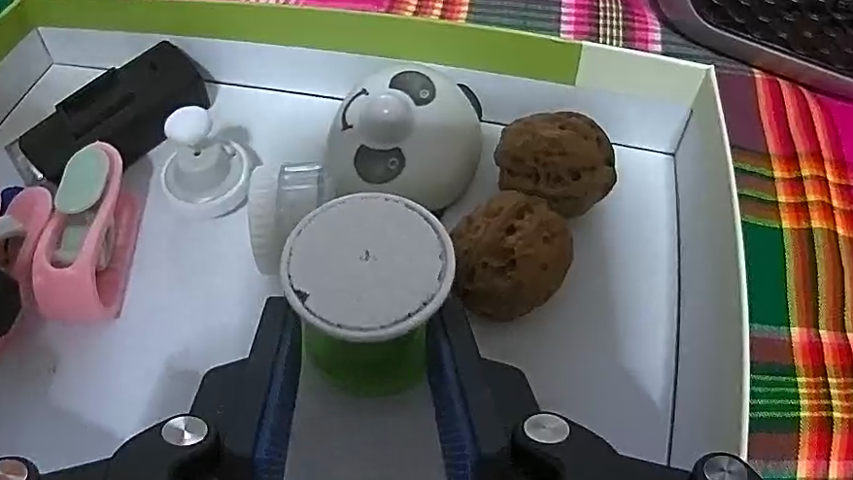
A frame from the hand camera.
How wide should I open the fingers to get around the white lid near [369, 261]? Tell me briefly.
Roughly 1.3 inches.
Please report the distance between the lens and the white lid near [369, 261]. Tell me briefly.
4.4 inches from the camera.
